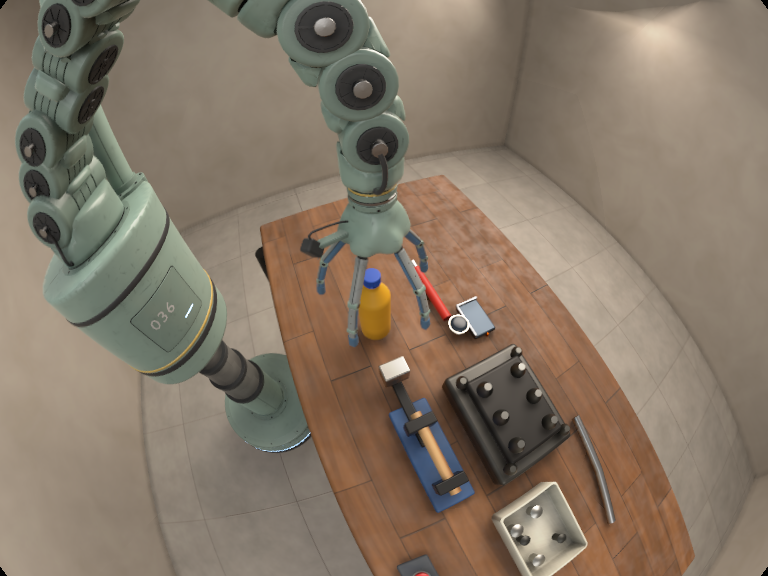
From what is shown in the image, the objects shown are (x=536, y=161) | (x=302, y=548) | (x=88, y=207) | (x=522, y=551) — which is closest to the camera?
(x=88, y=207)

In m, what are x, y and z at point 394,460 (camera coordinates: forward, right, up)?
(0.470, 0.020, -0.324)

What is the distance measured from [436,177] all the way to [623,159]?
6.569 feet

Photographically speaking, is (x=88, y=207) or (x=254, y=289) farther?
(x=254, y=289)

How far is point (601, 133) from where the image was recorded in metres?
1.700

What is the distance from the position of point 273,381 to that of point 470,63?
9.481ft

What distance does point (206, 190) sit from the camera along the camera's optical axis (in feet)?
6.545

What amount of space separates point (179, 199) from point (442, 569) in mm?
2739

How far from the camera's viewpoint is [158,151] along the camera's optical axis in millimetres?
1529

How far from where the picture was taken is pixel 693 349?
1301mm

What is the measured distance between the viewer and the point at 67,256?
0.231 meters

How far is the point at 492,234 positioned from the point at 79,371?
195.2 cm

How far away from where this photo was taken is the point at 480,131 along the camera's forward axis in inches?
104.93

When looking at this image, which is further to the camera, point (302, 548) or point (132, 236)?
point (302, 548)

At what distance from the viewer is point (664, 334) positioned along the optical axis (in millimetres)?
1416

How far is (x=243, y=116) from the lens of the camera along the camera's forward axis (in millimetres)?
1694

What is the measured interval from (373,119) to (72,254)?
1.491 ft

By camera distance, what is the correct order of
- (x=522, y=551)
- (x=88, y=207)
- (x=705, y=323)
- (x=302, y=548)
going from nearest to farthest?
(x=88, y=207)
(x=522, y=551)
(x=302, y=548)
(x=705, y=323)

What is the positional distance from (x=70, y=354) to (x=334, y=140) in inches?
95.08

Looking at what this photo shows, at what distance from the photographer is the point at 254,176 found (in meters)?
2.124

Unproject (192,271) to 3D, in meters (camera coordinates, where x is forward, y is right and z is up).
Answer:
(0.467, -0.370, 0.032)

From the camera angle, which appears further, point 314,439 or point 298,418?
point 298,418

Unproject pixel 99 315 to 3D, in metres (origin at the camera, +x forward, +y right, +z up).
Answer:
(0.280, -0.433, -0.042)
